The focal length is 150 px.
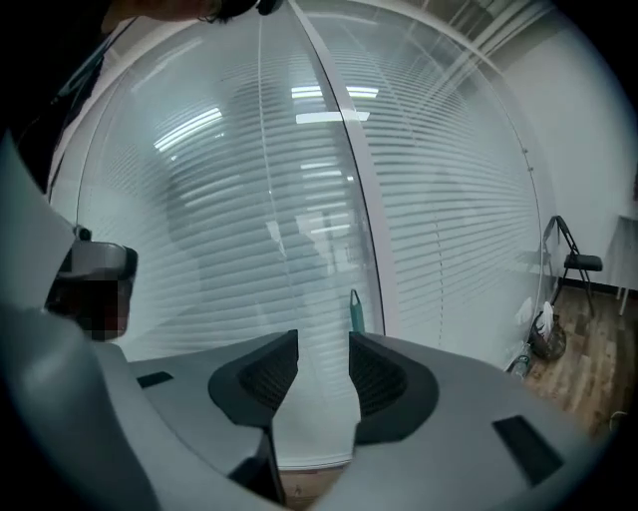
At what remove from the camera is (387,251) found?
0.247m

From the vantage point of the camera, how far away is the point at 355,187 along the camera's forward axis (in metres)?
0.252

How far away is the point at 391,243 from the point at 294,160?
0.749 ft

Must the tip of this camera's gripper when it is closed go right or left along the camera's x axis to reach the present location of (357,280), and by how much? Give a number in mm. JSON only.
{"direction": "right", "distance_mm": 74}

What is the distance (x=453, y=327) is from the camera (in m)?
0.282

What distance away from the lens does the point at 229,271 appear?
0.816 feet

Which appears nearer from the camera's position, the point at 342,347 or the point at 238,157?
the point at 238,157

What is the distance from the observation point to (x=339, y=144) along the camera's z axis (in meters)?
0.243

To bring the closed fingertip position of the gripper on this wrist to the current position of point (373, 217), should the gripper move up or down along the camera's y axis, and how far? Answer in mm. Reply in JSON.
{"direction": "up", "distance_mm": 118}

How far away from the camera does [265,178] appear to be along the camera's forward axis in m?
0.242

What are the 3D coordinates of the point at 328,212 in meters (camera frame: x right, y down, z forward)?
(0.013, -0.076, 0.256)

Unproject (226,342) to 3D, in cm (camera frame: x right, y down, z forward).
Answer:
(-19.5, 18.1, 25.7)

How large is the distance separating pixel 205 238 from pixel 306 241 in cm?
19.0

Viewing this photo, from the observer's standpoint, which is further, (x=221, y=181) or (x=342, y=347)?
(x=342, y=347)

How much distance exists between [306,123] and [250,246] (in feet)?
0.849

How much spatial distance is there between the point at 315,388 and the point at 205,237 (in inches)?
15.76

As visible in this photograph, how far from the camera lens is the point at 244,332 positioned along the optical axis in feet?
0.850

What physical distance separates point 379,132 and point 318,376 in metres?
0.530

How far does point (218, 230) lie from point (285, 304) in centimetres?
18.4

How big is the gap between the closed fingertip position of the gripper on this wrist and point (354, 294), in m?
0.176

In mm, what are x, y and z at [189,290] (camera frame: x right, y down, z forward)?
(-263, 71, 242)

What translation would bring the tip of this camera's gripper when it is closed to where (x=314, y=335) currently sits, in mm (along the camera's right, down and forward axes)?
(-5, 102, 165)

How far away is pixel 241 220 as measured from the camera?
0.801 ft

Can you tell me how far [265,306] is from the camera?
0.260 metres
